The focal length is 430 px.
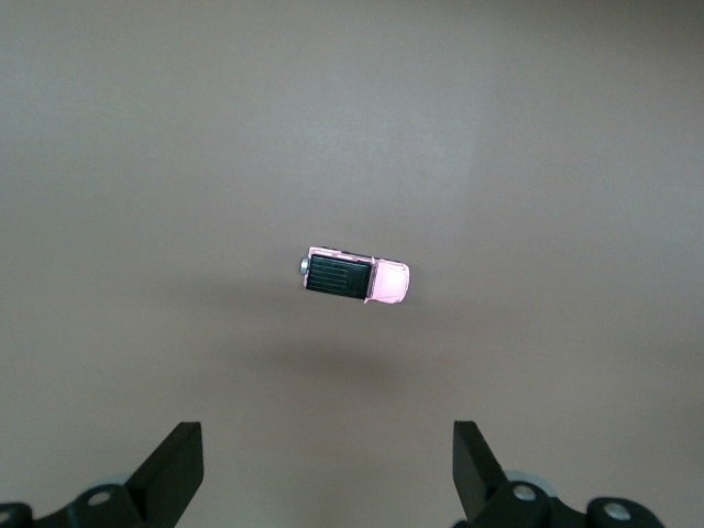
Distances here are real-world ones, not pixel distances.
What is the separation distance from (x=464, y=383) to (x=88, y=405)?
49.9 cm

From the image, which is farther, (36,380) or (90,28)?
(36,380)

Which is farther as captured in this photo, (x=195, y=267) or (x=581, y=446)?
(x=581, y=446)

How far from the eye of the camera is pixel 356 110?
510 millimetres

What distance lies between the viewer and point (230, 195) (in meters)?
0.523

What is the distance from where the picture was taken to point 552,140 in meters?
0.516

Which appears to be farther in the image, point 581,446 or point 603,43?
point 581,446

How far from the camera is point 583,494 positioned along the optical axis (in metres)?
0.584

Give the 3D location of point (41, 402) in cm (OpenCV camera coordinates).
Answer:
(-41.6, 17.7, 56.0)

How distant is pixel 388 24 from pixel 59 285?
51.8 centimetres

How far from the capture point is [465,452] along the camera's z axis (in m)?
0.132

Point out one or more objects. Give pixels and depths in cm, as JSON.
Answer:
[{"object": "jeep", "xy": [358, 278], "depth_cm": 49.5}]

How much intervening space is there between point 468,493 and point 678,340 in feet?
1.896

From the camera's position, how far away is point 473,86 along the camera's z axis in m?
0.507

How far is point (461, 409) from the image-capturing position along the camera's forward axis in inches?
22.25

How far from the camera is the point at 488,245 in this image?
535mm

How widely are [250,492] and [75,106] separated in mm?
542

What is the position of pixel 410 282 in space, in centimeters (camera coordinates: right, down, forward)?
(7.0, 1.7, 54.1)
